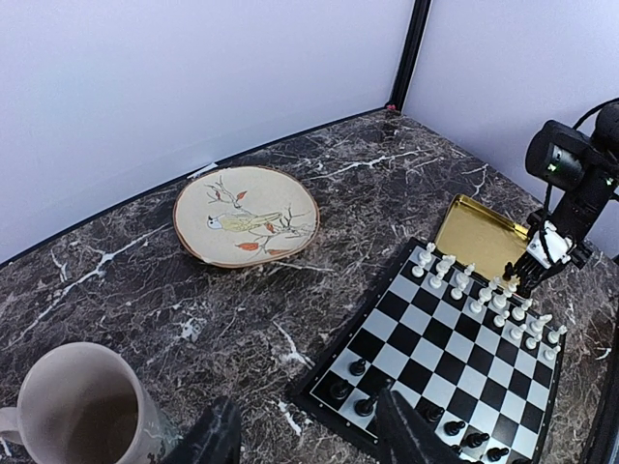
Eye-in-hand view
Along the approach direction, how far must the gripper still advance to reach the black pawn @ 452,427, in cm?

10 cm

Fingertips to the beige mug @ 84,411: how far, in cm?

23 cm

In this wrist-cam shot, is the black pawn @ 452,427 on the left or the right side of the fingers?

Right

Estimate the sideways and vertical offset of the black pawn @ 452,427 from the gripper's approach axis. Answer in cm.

Right: 15 cm, down: 20 cm

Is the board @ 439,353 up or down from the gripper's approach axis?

Down

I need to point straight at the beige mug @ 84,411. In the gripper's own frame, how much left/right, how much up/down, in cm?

Left: 18 cm, down: 13 cm

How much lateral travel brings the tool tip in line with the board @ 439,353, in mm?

Right: 150 mm

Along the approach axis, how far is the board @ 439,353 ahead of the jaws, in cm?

19 cm

